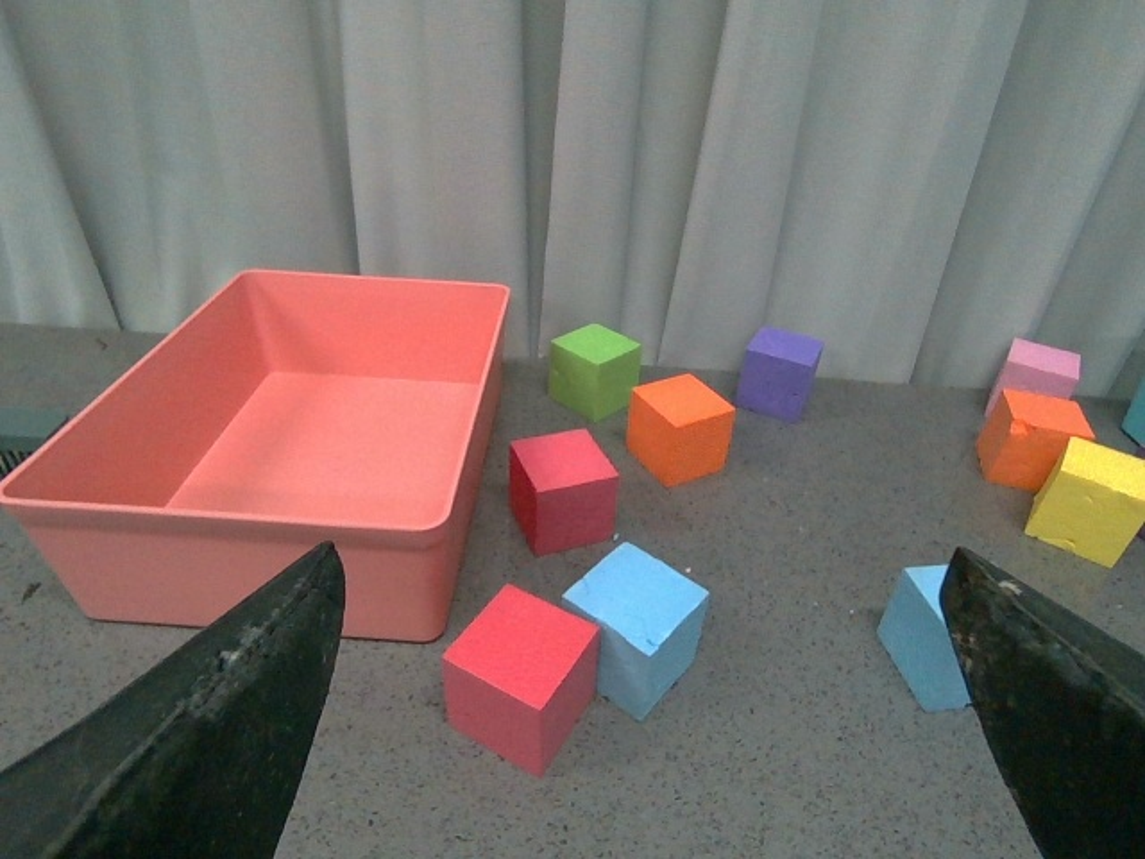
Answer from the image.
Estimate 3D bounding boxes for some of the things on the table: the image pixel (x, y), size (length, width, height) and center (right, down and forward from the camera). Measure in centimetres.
pink cube: [519, 679]; [6.2, 5.9, 6.0]; [-2.5, 13.6, 37.3] cm
light blue cube: [650, 616]; [6.3, 6.0, 6.1]; [3.5, 11.8, 40.5] cm

